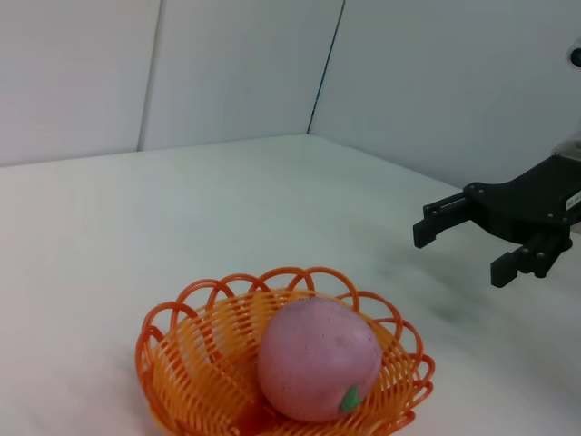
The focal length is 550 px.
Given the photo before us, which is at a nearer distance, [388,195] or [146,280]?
[146,280]

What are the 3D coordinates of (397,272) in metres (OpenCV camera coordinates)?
(0.101, 0.047, 0.498)

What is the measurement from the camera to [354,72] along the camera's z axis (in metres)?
0.851

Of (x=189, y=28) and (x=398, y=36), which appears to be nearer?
(x=189, y=28)

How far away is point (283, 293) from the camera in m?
0.325

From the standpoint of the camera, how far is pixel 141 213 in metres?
0.467

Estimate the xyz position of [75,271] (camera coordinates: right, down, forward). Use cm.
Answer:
(-13.6, 3.3, 36.4)

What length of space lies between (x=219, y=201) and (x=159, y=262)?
14.4 centimetres

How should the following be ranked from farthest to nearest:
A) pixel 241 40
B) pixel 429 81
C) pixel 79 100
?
pixel 429 81, pixel 241 40, pixel 79 100

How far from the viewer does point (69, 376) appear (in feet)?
0.912

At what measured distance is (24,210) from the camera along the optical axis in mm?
419

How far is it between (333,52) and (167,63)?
0.365 meters

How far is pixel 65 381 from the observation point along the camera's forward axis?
0.274m

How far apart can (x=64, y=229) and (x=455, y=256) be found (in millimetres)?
377

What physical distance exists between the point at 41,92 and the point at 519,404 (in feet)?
1.422

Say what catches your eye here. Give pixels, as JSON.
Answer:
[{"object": "peach", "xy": [318, 359]}, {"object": "basket", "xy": [182, 364]}]

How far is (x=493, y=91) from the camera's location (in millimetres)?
769

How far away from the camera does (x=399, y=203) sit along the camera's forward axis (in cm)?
68.9
